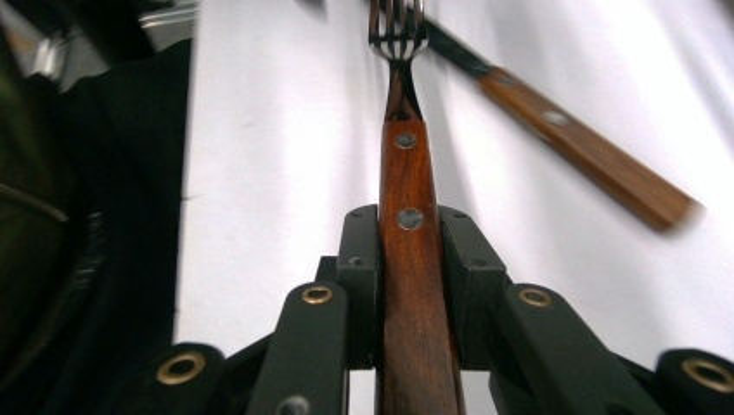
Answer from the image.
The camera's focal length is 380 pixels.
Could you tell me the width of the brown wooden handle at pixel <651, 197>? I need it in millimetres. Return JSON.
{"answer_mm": 17}
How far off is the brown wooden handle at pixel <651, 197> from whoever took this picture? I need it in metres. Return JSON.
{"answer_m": 0.143}
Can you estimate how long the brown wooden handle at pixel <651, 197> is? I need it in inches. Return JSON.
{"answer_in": 3.8}
